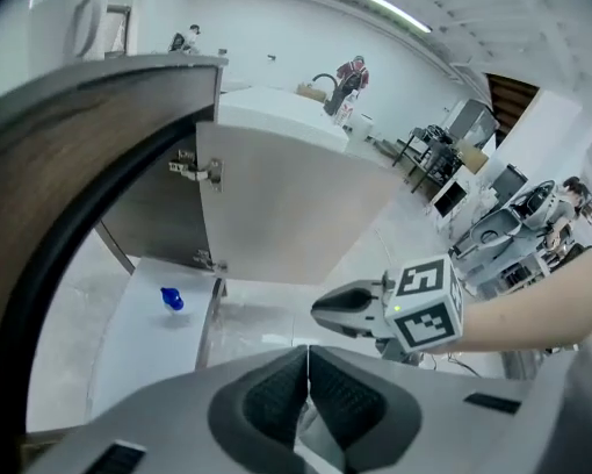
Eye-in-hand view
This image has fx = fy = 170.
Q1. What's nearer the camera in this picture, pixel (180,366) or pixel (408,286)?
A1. pixel (408,286)

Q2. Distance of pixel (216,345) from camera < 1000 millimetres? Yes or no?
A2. yes

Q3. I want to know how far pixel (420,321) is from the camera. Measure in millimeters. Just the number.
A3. 129

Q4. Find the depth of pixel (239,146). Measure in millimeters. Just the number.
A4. 257

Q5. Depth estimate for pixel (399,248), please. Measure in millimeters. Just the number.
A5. 1350

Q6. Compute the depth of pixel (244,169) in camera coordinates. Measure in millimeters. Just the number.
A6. 286

